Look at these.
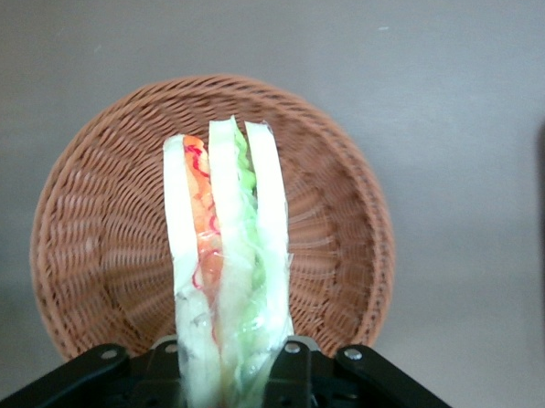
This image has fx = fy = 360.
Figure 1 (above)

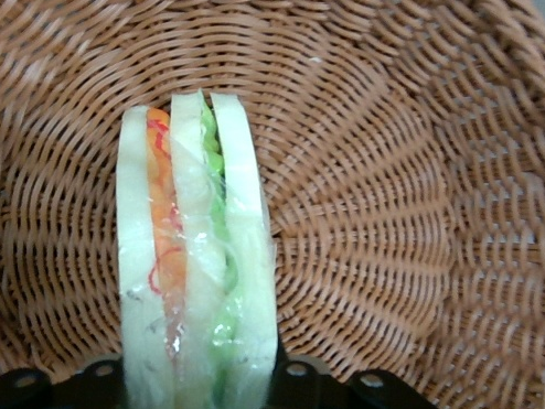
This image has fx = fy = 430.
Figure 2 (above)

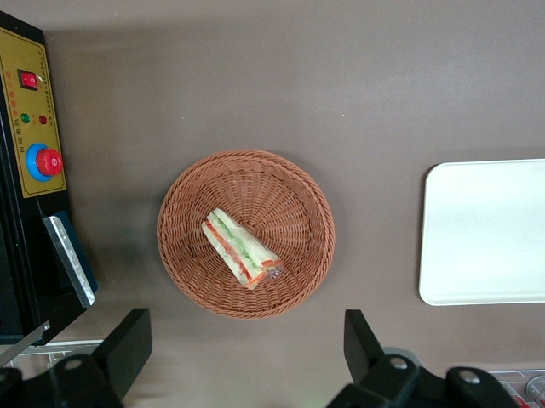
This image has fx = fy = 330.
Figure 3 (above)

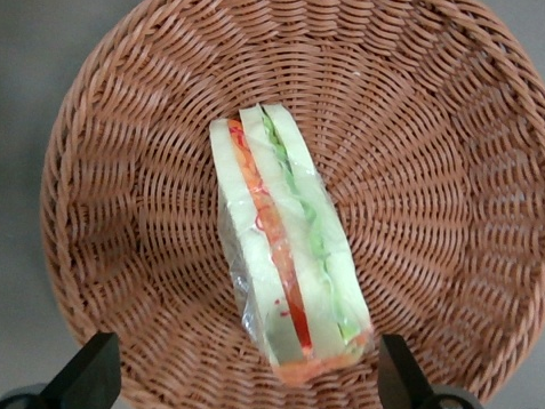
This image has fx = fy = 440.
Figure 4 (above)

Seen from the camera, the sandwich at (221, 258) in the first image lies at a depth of 116 mm.
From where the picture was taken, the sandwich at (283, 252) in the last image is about 199 mm away.
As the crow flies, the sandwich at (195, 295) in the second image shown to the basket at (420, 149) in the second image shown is 136 mm.
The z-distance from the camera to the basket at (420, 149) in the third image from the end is 207 mm.
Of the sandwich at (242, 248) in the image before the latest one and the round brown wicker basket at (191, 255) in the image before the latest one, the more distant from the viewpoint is the round brown wicker basket.
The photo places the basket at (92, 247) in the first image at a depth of 323 mm.
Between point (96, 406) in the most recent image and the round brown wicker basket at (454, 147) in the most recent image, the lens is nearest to point (96, 406) in the most recent image.
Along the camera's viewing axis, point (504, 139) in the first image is 328 mm out.
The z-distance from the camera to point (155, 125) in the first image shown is 301 mm.
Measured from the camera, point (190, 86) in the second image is 192 mm away.
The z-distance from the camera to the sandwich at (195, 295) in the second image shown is 121 mm.
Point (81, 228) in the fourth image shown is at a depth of 255 mm.
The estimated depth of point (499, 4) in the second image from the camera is 163 mm.
